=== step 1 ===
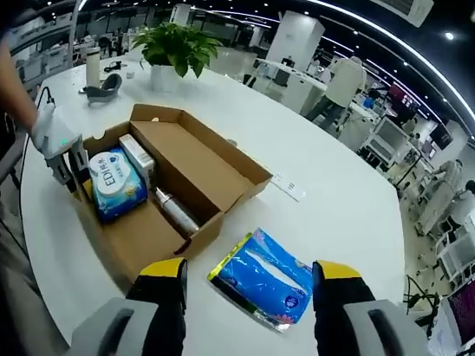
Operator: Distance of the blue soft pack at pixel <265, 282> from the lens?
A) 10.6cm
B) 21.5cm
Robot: B
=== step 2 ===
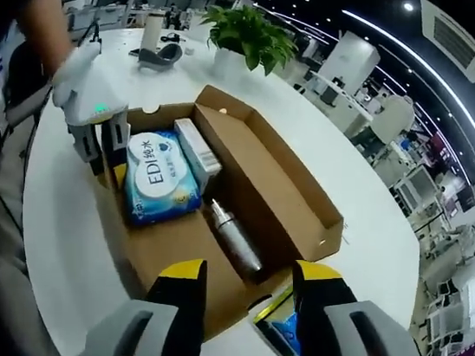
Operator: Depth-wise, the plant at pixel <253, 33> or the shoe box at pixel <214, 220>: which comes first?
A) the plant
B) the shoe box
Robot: B
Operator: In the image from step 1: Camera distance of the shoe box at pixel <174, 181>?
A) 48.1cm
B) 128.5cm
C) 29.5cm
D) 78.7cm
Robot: C
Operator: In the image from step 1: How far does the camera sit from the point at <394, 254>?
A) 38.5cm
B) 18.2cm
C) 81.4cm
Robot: A
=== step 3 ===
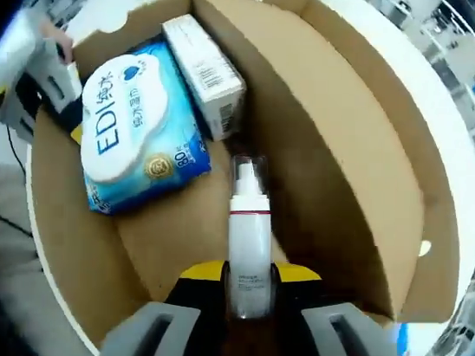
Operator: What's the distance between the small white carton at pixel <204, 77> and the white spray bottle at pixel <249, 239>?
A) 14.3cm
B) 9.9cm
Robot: B
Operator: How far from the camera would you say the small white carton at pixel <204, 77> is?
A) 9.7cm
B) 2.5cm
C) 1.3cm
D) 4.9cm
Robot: A
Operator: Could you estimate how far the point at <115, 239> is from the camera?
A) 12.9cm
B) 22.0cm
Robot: A
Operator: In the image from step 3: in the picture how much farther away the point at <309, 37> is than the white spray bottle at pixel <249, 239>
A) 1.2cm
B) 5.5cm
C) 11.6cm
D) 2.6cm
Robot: D
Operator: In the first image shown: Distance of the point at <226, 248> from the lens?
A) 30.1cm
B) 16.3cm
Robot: A
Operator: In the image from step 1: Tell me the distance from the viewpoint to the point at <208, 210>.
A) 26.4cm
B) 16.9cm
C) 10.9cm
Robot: A
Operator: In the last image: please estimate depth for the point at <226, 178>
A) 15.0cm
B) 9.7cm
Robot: A
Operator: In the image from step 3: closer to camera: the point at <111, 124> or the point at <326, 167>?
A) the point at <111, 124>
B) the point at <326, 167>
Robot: B
